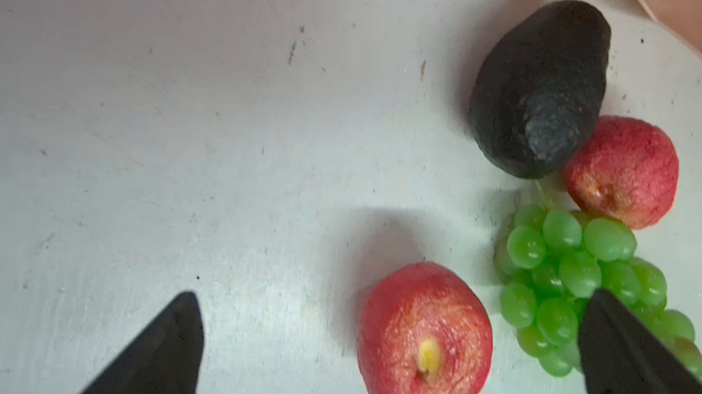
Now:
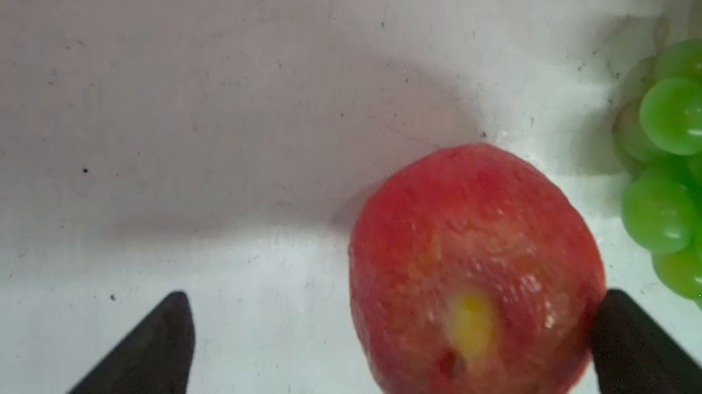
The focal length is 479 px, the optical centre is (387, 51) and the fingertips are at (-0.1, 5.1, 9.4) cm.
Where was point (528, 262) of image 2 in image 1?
[457, 319]
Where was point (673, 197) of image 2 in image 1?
[524, 293]
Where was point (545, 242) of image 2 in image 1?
[466, 313]
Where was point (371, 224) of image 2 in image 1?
[376, 301]
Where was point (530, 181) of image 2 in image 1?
[456, 281]
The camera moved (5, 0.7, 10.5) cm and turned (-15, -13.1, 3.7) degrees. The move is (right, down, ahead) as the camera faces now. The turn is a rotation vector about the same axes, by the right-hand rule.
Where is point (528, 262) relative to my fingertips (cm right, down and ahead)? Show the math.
Match in image 1: (457, 319)
Lens distortion: small, but non-square pixels can throw off triangulation
Depth by eye ≈ 9.2 cm
Right of the camera ≈ 2.7 cm
Down from the camera ≈ 3.8 cm
From the fingertips = (right, down, depth) - fingertips = (2.7, 3.8, 9.2) - (-0.1, 5.1, 9.4) = (2.8, -1.3, -0.2) cm
Would the fingertips close on that exact spot? maybe
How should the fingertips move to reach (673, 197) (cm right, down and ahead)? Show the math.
Match in image 1: (524, 293)
Lens distortion: small, but non-square pixels can throw off triangulation
Depth by eye ≈ 12.4 cm
Right of the camera ≈ 7.4 cm
Down from the camera ≈ 3.5 cm
From the fingertips = (right, down, depth) - fingertips = (7.4, 3.5, 12.4) - (-0.1, 5.1, 9.4) = (7.5, -1.6, 3.0) cm
Would the fingertips close on that exact spot? no
